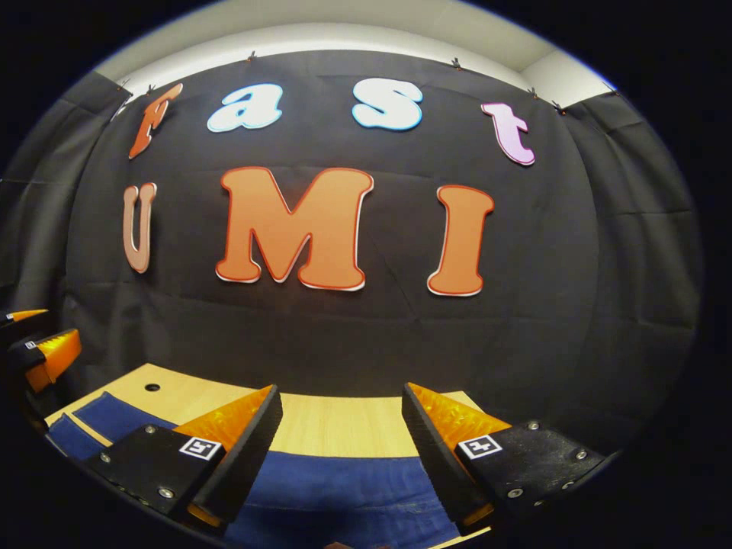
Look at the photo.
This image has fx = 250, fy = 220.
dist the wooden table at column 336, row 427 to the surface at column 451, row 242?
Options: 119.0 cm | 57.0 cm
Answer: 57.0 cm
Between the surface at column 346, row 374 and the surface at column 454, row 136, how far is it?
Options: 43.5 cm | 79.8 cm
Answer: 79.8 cm
Estimate how far the surface at column 498, row 406 lies from the surface at column 325, row 287 in the physical scene.
Options: 17.2 cm | 36.3 cm | 76.7 cm | 162.0 cm
Answer: 76.7 cm
Can you tell how far the wooden table at column 336, row 427 is from the camera?
Options: 197.3 cm | 47.0 cm | 96.3 cm
Answer: 47.0 cm
Depth reading at the surface at column 454, row 136?
Options: 116.9 cm | 246.3 cm | 26.3 cm | 55.5 cm
Answer: 55.5 cm
distance from camera to the surface at column 325, row 287?
Options: 95.9 cm | 55.2 cm
Answer: 55.2 cm
Need depth of the surface at column 346, row 374 from the camera.
Options: 34.8 cm | 59.5 cm | 101.7 cm | 173.7 cm
Answer: 59.5 cm
